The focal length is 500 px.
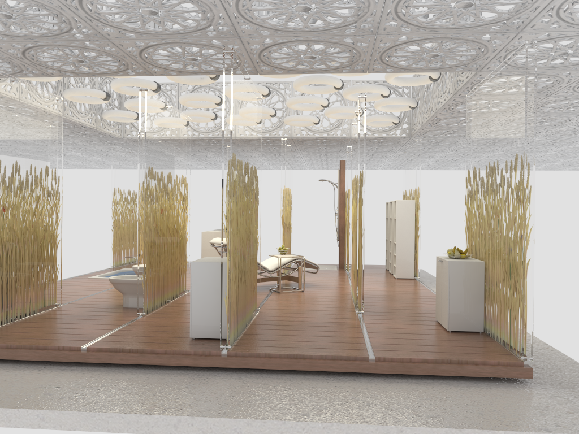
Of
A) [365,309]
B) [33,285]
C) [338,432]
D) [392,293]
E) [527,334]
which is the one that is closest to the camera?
[338,432]

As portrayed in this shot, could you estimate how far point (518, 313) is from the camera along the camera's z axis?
13.6 feet

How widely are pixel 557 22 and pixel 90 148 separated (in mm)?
11092

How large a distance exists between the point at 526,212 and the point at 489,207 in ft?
2.72

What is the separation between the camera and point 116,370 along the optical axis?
428cm

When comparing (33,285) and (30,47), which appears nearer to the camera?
(30,47)

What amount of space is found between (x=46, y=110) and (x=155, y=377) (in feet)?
11.8

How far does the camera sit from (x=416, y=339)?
4802 millimetres

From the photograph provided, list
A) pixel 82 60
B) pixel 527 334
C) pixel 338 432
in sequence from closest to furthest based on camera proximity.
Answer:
1. pixel 338 432
2. pixel 527 334
3. pixel 82 60

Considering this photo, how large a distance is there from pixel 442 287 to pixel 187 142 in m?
4.12

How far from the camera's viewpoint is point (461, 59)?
16.9ft

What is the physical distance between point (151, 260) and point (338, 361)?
2763 mm

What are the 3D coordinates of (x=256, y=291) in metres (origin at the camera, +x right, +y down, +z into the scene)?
(-0.38, 0.87, 5.81)

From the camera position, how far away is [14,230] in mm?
5331

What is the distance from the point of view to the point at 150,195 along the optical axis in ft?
19.2

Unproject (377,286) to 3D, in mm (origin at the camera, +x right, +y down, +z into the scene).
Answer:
(1467, 1158, 8315)

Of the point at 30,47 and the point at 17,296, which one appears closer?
the point at 30,47

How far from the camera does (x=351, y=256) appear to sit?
7370mm

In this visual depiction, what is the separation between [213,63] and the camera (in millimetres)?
5449

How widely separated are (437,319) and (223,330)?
8.25 feet

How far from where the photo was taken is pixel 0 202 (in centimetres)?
510

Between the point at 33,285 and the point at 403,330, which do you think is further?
the point at 33,285

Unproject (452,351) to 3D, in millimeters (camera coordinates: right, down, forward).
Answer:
(1417, 1175, 4370)
